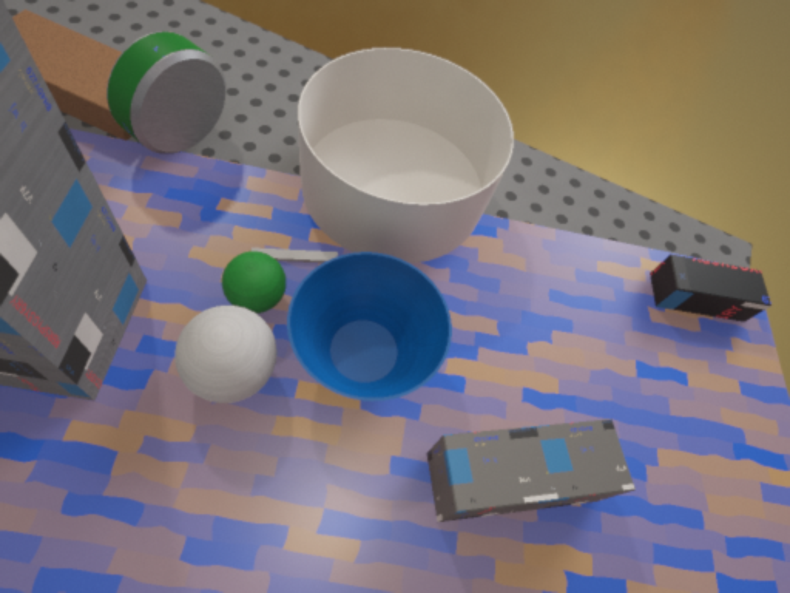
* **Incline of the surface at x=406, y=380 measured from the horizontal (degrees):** 61
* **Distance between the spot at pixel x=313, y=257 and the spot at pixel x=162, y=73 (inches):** 6.4
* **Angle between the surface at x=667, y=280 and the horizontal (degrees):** 89
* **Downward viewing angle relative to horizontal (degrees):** 59
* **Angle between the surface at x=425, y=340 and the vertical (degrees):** 30
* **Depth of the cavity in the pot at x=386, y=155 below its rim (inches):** 2.8
